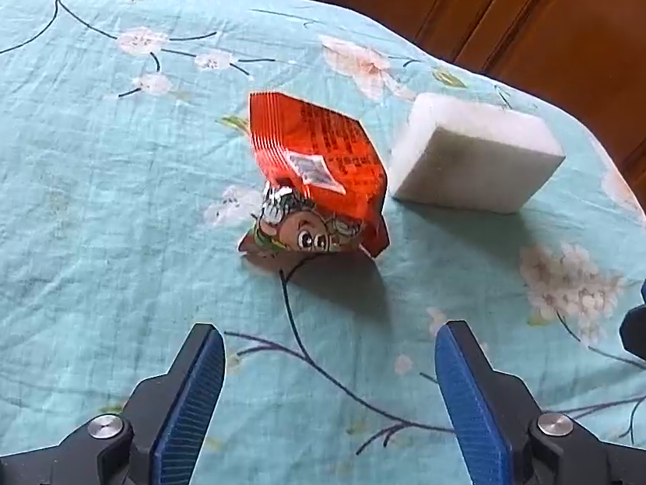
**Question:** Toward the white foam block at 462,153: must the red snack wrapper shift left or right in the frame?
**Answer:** right

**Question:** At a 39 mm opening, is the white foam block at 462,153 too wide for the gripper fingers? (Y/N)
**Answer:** Y

